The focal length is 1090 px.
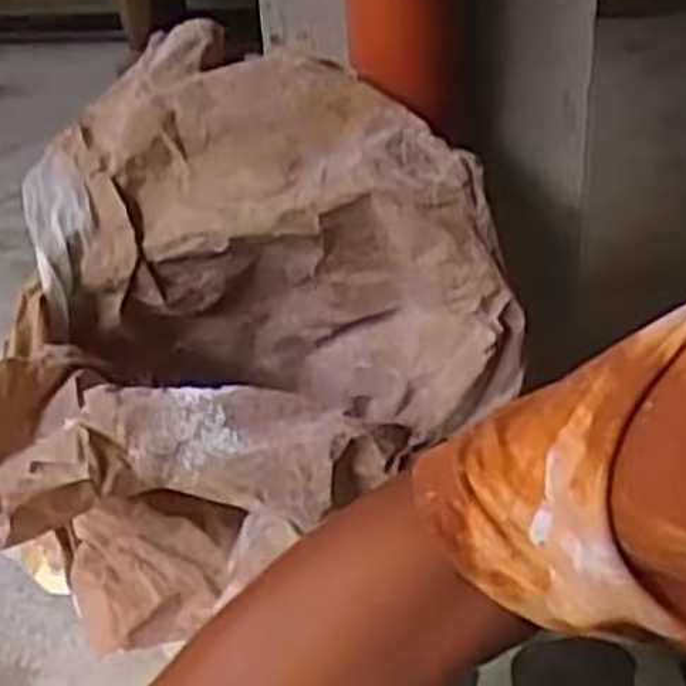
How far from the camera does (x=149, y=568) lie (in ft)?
2.216

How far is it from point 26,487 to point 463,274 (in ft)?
1.019

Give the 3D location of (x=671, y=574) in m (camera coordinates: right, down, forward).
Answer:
(0.113, 0.080, 0.369)

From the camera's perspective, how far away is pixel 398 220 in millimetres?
697

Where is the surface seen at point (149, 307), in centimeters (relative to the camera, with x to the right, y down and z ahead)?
(-13.2, -2.4, 75.3)

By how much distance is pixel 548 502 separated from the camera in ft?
1.242

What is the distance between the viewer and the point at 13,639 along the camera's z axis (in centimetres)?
94.2

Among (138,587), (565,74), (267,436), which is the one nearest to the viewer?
(267,436)

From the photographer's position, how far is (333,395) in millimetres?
846

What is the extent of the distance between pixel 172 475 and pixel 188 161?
24.5 cm

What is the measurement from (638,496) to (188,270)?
0.434 meters

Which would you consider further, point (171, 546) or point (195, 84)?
point (195, 84)

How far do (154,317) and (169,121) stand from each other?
5.34 inches

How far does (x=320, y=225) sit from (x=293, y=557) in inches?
12.21

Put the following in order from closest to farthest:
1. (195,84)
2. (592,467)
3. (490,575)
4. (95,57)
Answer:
(592,467) → (490,575) → (195,84) → (95,57)

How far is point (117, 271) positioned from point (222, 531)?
181mm

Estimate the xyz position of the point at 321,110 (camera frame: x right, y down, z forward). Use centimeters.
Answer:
(-1.4, -15.7, 75.3)

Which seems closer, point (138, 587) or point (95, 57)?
point (138, 587)

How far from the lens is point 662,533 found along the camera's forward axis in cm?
35.4

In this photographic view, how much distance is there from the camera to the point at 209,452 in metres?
0.586

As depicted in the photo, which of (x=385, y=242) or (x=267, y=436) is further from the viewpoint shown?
(x=385, y=242)

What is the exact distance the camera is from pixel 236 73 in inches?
29.43

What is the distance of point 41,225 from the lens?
70.5cm
